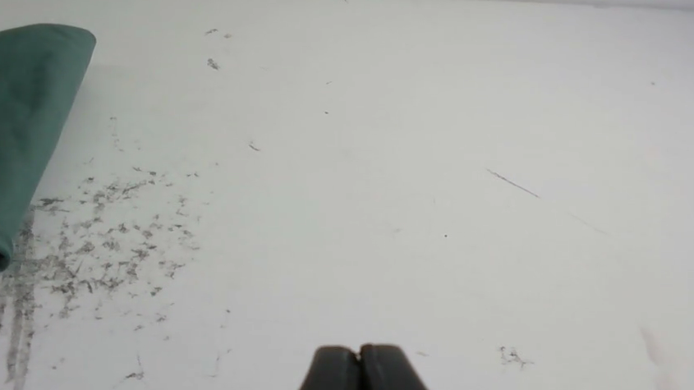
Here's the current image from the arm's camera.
Camera-to-spot at 581,33 range? Give it in centimeters. Number only.
Answer: 67.8
From the camera, how far is the spot at 136,152? Give it in centimeters. Number only.
Answer: 46.1
Looking at this photo, is the spot at 411,192 farther from the camera than the spot at 140,268?
Answer: Yes.
